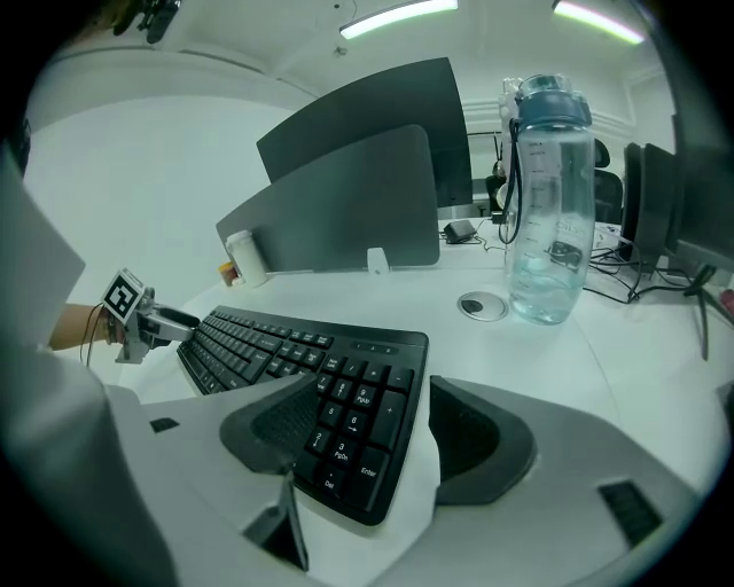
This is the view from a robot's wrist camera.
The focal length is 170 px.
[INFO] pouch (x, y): not found
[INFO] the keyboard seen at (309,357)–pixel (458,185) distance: 457 mm
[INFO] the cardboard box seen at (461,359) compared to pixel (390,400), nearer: not in the image
